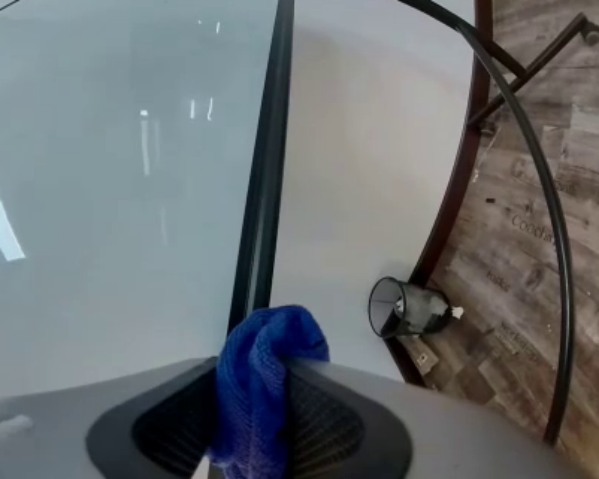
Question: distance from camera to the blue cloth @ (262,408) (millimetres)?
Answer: 84 mm

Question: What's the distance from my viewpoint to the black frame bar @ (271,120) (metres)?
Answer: 0.150 m

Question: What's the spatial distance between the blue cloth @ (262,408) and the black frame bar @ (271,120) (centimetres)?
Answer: 17.2 cm

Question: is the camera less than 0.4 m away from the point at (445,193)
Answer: no

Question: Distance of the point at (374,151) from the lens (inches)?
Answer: 28.8 in

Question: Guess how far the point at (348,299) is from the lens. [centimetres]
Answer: 95.6 cm

